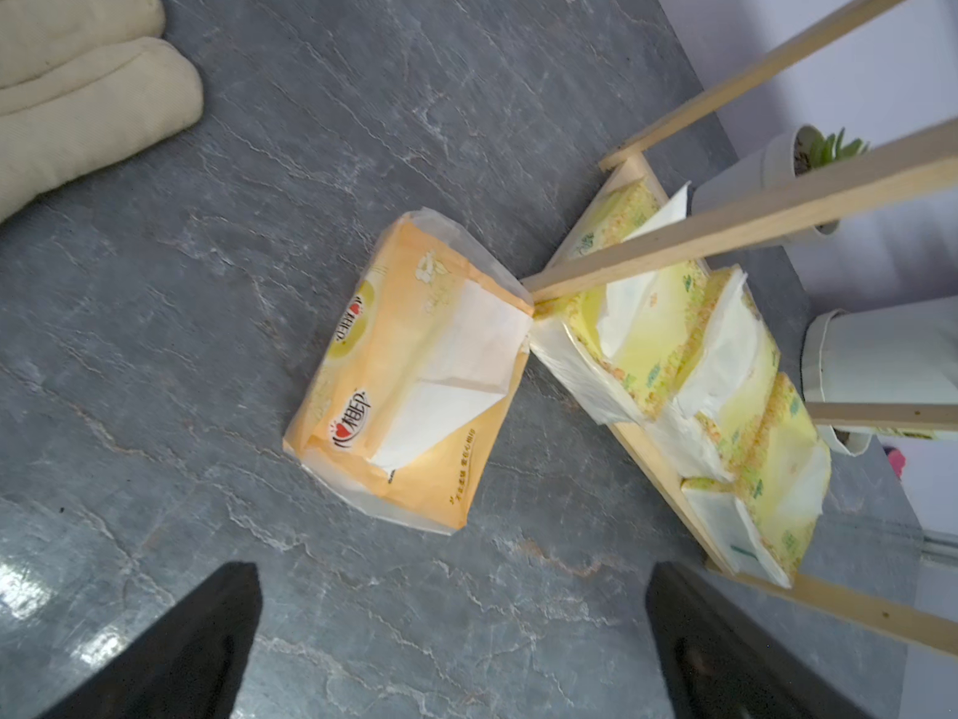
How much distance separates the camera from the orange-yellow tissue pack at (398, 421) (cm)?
21.0

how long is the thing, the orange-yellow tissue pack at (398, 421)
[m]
0.147

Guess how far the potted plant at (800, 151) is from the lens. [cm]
35.9

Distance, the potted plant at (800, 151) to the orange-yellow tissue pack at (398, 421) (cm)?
41.2

